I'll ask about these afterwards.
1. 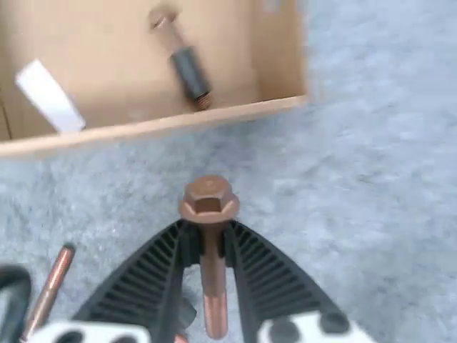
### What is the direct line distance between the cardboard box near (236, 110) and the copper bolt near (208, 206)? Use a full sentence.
The straight-line distance between the cardboard box near (236, 110) and the copper bolt near (208, 206) is 9 centimetres.

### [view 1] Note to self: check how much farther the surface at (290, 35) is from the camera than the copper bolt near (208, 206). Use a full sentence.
From the camera, the surface at (290, 35) is more distant than the copper bolt near (208, 206) by 9 centimetres.

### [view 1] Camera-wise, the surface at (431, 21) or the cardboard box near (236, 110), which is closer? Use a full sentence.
Of the two, the surface at (431, 21) and the cardboard box near (236, 110), the one nearest the camera is the cardboard box near (236, 110).

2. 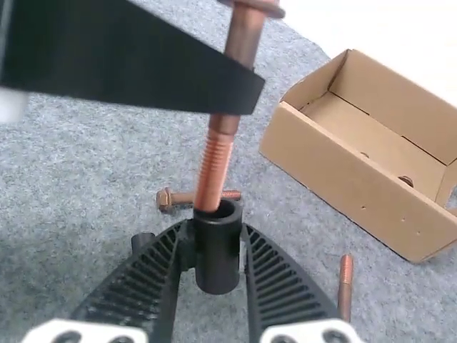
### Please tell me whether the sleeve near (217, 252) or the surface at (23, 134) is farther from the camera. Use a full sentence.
Comparing the surface at (23, 134) and the sleeve near (217, 252), the more distant object is the surface at (23, 134).

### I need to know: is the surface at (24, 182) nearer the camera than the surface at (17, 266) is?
no

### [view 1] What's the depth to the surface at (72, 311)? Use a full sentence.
The surface at (72, 311) sits 23 centimetres from the camera.

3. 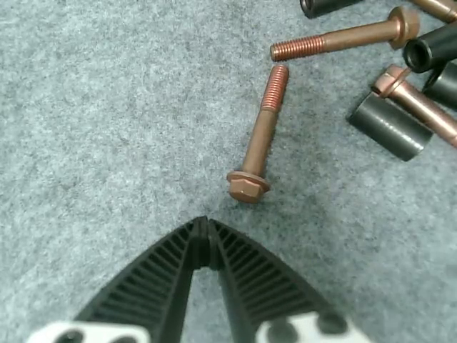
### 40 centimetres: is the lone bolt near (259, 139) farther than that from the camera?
no

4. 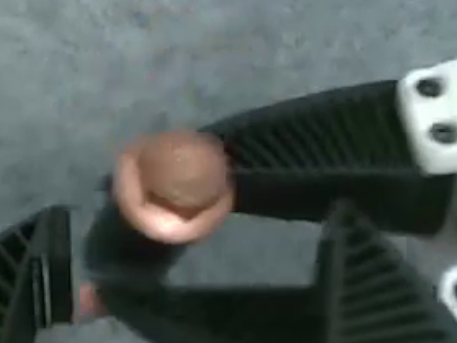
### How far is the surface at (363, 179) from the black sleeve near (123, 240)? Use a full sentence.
The Euclidean distance from the surface at (363, 179) to the black sleeve near (123, 240) measures 5 centimetres.

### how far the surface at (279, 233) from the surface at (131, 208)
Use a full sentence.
As the crow flies, the surface at (279, 233) to the surface at (131, 208) is 21 centimetres.

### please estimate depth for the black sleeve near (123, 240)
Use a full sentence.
In camera coordinates, the black sleeve near (123, 240) has a depth of 14 centimetres.

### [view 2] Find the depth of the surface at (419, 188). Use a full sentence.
The surface at (419, 188) is at a depth of 37 centimetres.

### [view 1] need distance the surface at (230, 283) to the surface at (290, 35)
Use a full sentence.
From the surface at (230, 283) to the surface at (290, 35) it is 19 centimetres.

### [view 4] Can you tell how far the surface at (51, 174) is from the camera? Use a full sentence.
The camera is separated from the surface at (51, 174) by 30 centimetres.

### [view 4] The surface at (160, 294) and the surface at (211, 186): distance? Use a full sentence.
The straight-line distance between the surface at (160, 294) and the surface at (211, 186) is 3 centimetres.

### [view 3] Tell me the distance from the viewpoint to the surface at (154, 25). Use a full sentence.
From the lens, the surface at (154, 25) is about 19 centimetres away.

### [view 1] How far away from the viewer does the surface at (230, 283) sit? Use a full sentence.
Seen from the camera, the surface at (230, 283) lies at a depth of 26 centimetres.

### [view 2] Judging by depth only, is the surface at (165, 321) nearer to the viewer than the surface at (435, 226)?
yes

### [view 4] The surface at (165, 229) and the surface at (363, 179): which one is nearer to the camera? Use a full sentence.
Between the surface at (165, 229) and the surface at (363, 179), the one closer to the camera is the surface at (165, 229).

